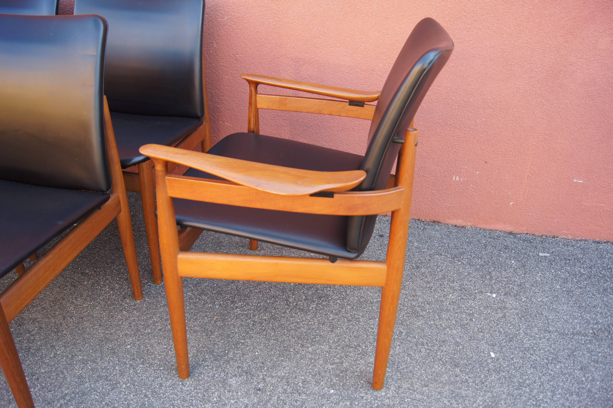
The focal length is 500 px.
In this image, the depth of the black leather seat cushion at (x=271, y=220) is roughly 109.5 cm.
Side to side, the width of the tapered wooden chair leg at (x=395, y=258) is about 4.0 cm.
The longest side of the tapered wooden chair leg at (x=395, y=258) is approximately 57.5 cm.
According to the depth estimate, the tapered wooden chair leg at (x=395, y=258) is 107.1 cm from the camera.
